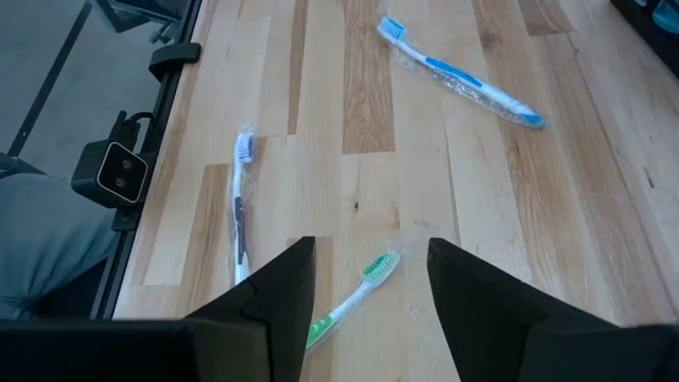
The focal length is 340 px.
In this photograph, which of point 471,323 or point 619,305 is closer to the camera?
point 471,323

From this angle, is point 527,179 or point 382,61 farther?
point 382,61

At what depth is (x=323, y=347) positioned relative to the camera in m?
0.238

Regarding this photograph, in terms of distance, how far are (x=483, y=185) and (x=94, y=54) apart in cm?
211.2

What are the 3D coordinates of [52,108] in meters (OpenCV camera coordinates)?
(-1.352, -0.393, 1.606)

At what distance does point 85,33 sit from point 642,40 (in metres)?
2.346

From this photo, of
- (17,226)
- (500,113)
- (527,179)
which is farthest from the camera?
(17,226)

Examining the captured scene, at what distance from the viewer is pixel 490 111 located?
29.5 centimetres

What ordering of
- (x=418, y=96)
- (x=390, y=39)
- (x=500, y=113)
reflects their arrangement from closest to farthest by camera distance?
(x=500, y=113), (x=418, y=96), (x=390, y=39)

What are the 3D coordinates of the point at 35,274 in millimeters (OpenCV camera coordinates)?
(-538, 146, 604)

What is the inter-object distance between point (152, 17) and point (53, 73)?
114.4 cm

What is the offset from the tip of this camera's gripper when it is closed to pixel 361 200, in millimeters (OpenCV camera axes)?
(7, -12, 172)

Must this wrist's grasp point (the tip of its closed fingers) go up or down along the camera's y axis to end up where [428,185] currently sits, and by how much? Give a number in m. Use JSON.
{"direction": "up", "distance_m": 0.024}

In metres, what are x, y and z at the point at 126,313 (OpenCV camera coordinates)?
(-0.170, 0.097, 0.273)

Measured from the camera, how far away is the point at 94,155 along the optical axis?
280mm

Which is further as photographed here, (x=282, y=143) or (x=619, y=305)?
(x=282, y=143)

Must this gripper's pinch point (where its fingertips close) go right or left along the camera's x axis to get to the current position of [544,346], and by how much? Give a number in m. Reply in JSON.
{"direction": "right", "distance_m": 0.022}

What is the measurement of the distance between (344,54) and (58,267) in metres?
0.649

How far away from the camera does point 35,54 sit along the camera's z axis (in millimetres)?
1821

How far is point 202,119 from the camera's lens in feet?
1.147

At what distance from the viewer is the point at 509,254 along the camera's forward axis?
0.243 m

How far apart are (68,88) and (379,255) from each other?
6.599 ft

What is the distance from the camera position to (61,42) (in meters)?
1.827

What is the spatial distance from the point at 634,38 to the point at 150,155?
461 millimetres

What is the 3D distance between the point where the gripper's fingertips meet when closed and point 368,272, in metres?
0.140

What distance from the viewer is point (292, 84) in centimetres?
34.9

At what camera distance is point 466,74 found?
1.004 feet
